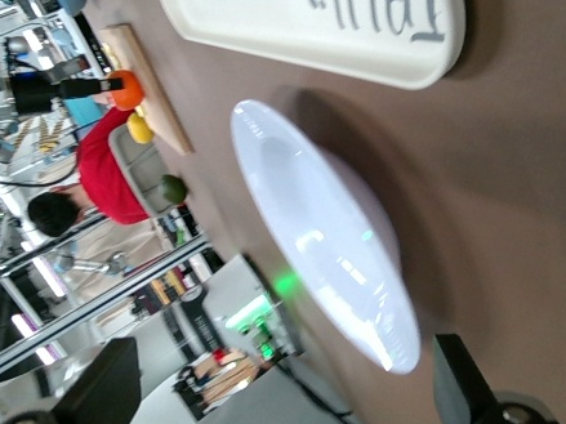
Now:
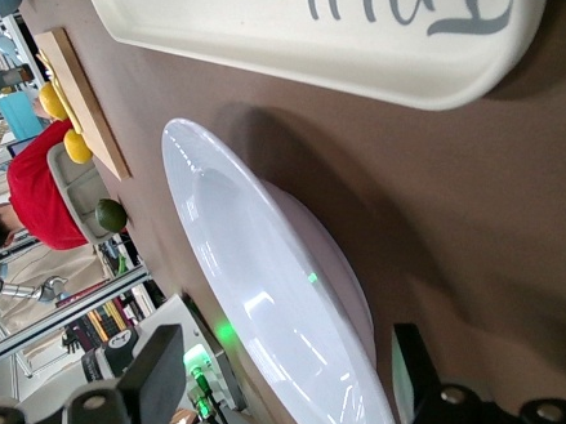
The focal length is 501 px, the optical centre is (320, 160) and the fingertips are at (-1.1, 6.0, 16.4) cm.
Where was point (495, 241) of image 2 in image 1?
[466, 171]
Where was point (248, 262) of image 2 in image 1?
[303, 210]
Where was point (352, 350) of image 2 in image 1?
[385, 267]
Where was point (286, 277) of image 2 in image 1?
[333, 219]
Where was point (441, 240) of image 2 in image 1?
[435, 175]
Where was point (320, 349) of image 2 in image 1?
[360, 269]
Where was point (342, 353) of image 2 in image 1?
[377, 269]
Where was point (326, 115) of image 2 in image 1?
[354, 93]
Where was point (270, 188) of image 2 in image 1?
[320, 149]
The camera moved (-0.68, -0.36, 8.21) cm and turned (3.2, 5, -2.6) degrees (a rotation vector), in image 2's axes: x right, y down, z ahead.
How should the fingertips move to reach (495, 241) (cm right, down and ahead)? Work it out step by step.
In image 1: (466, 171)
Lens distortion: small
Corrected for the turn = (466, 171) rotated by (-3.2, -5, 2.6) degrees = (419, 204)
Shift in x = 419 - 495 = -76 px
Pixels from centre = 419 - 320 = 99 px
Depth = (focal length · move right - pixels from centre · move ahead) / shift = (501 · (-0.68) - 99 · 8.21) / (-76) = (-340.68 - 812.79) / (-76) = -1153.47 / (-76) = 15.2 cm
Right of the camera = (x - centre x) · depth / focal length = (495 - 320) · 15.2 / 501 = 5.3 cm
Down from the camera = (y - centre y) · depth / focal length = (241 - 160) · 15.2 / 501 = 2.5 cm
From the fingertips = (right, down, depth) - fingertips = (5.3, 2.5, 15.2) - (-1.1, 6.0, 16.4) = (6.4, -3.5, -1.2) cm
Between the fingers? no
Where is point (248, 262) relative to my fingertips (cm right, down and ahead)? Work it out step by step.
In image 1: (303, 210)
Lens distortion: small
Corrected for the turn = (303, 210) rotated by (-3.2, -5, 2.6) degrees = (256, 237)
Shift in y = 237 - 262 = -25 px
Pixels from centre = 237 - 160 = 77 px
Depth = (focal length · move down - pixels from centre · move ahead) / shift = (501 · (-0.36) - 77 · 8.21) / (-25) = (-180.36 - 632.17) / (-25) = -812.53 / (-25) = 32.5 cm
Right of the camera = (x - centre x) · depth / focal length = (248 - 320) · 32.5 / 501 = -4.7 cm
Down from the camera = (y - centre y) · depth / focal length = (262 - 160) · 32.5 / 501 = 6.6 cm
From the fingertips = (right, down, depth) - fingertips = (-4.7, 6.6, 32.5) - (-1.1, 6.0, 16.4) = (-3.6, 0.6, 16.1) cm
Between the fingers? no
